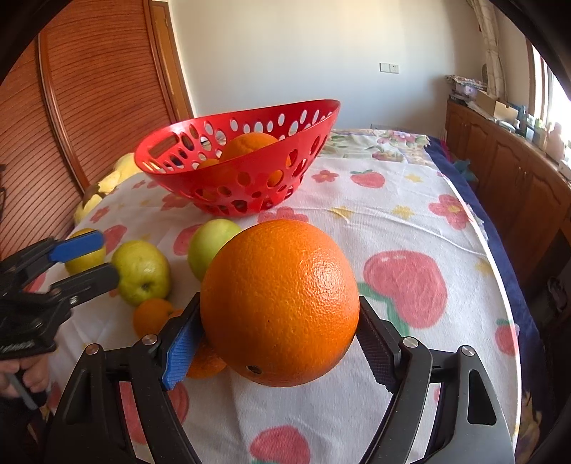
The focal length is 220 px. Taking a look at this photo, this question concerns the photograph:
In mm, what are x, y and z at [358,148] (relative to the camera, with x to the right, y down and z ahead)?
(398, -446, 998)

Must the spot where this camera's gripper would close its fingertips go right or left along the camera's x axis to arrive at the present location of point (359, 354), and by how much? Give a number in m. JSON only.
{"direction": "right", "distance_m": 0.051}

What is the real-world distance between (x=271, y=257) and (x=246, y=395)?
0.100m

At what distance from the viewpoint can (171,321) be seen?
3.33 inches

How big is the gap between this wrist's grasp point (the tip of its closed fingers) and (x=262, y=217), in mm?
127

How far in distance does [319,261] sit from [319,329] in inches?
1.03

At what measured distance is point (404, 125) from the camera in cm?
162.3

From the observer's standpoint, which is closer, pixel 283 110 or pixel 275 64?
pixel 283 110

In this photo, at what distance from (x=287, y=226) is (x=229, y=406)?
118mm

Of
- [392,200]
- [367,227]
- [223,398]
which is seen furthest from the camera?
[392,200]

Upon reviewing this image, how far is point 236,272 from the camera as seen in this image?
80 mm

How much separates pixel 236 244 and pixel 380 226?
0.167m

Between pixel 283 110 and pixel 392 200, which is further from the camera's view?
pixel 283 110

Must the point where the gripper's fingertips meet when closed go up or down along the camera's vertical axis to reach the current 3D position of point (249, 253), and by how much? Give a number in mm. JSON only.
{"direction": "up", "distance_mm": 30}

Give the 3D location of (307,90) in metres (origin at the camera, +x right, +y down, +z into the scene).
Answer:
(0.246, -1.302, 1.644)

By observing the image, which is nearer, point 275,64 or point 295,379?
point 295,379

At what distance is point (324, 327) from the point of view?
0.074m

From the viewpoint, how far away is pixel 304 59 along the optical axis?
1.430 m

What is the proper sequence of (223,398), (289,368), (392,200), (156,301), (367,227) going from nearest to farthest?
(289,368) → (223,398) → (156,301) → (367,227) → (392,200)

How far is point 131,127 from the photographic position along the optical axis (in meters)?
0.801

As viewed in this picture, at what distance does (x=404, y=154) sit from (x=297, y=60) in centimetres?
132.9

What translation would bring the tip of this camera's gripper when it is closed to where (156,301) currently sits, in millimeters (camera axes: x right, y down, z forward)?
(-90, 11, 6)

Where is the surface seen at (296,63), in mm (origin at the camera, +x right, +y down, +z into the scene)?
(146, -1502, 1474)

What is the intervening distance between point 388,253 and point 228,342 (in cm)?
15.8

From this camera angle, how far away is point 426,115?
1.468 m

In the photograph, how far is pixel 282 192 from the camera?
0.729 ft

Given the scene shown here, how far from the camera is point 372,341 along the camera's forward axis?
0.081m
